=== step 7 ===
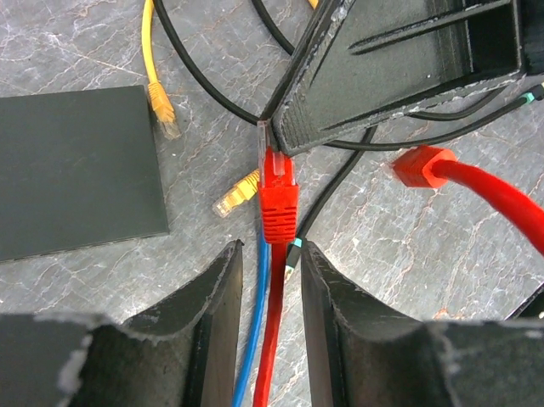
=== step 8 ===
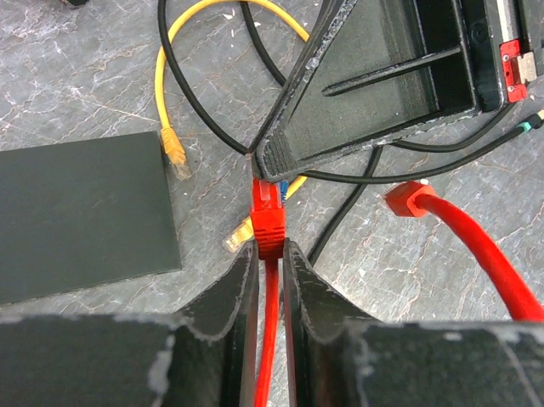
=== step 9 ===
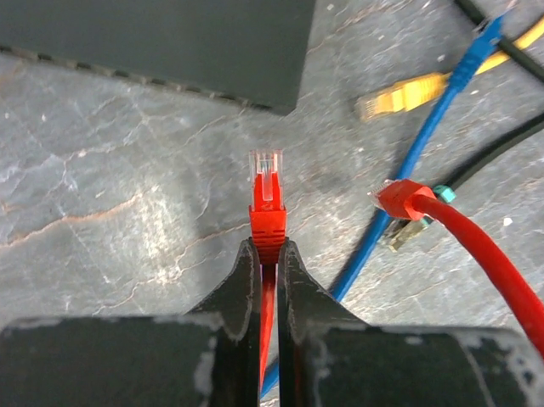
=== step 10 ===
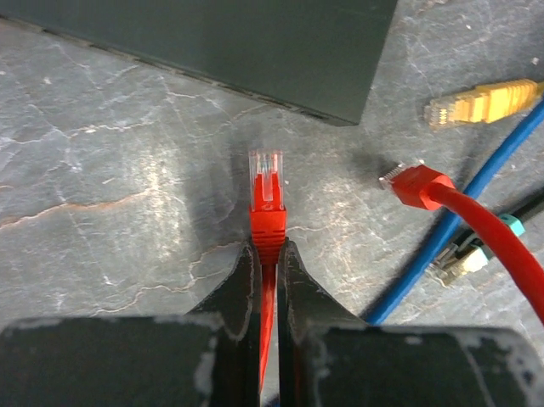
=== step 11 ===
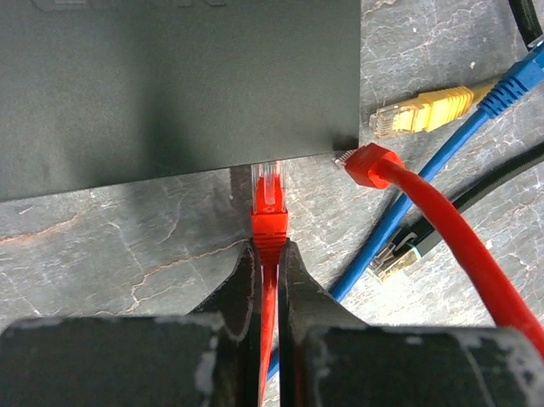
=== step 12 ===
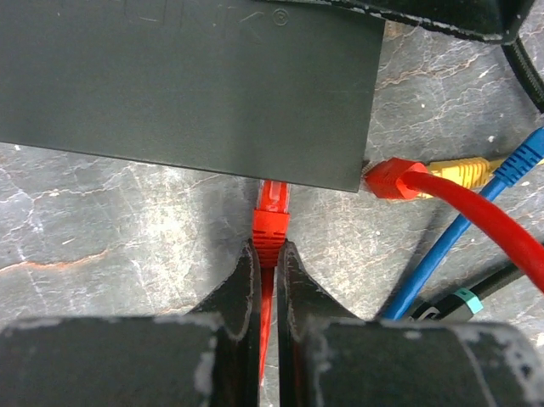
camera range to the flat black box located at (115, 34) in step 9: 14.2 centimetres
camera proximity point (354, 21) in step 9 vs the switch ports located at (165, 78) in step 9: The switch ports located at (165, 78) in step 9
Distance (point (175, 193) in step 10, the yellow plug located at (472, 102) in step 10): 12.1 centimetres
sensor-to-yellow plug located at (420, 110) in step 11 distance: 14.1 centimetres
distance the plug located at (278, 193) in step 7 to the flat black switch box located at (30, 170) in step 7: 18.0 centimetres
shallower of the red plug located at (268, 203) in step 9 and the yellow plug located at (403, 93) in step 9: The red plug
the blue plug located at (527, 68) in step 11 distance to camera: 13.2 centimetres
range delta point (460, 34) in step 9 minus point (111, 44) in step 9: 4.6 centimetres
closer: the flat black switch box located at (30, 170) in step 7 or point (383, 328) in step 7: Point (383, 328) in step 7
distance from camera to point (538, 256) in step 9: 20.6 centimetres
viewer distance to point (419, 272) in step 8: 29.4 centimetres
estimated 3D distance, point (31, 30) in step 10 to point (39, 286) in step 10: 9.5 centimetres
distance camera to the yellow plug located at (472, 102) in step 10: 14.1 centimetres
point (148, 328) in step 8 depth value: 3.4 centimetres
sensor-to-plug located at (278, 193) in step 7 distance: 12.2 centimetres
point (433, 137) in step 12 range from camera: 15.4 centimetres
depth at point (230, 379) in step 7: 10.3 centimetres
